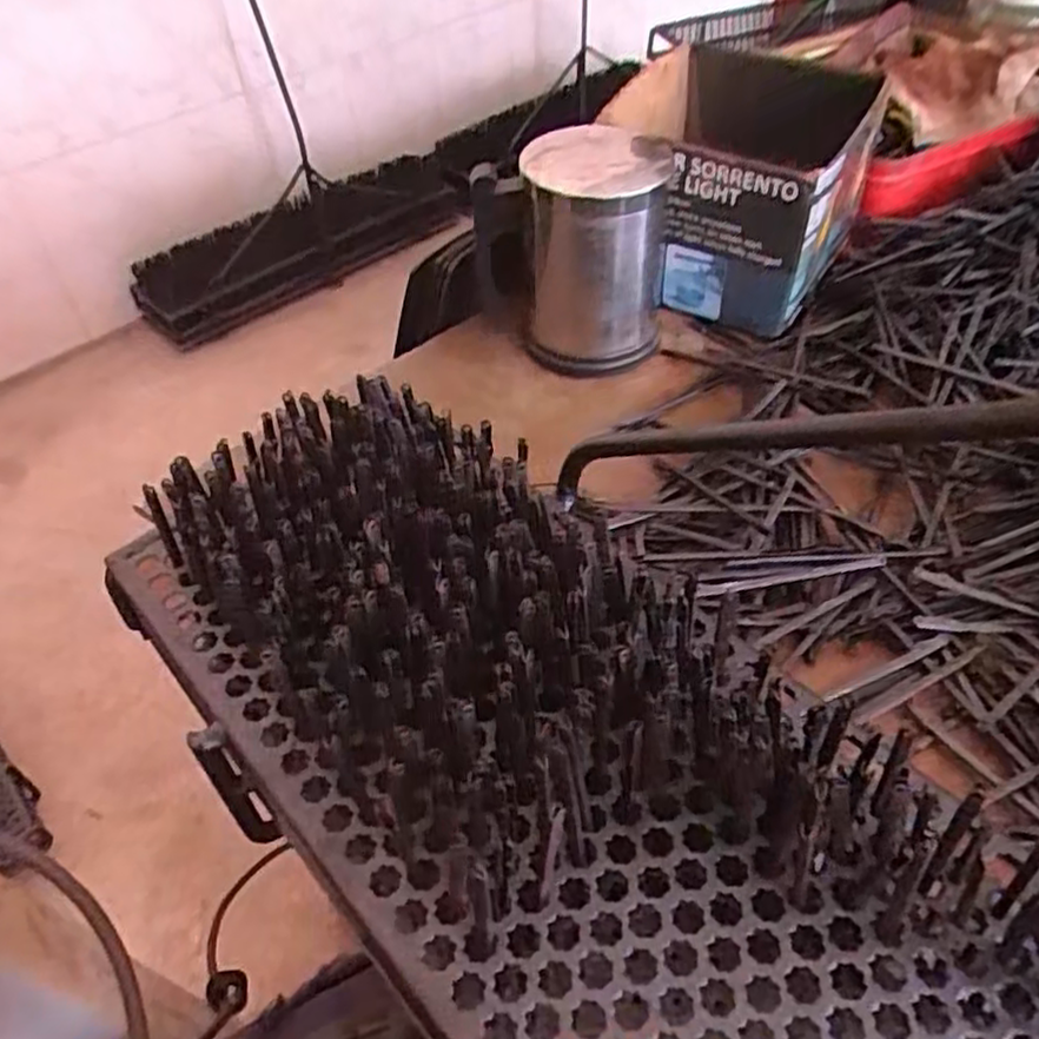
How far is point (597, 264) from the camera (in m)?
0.452
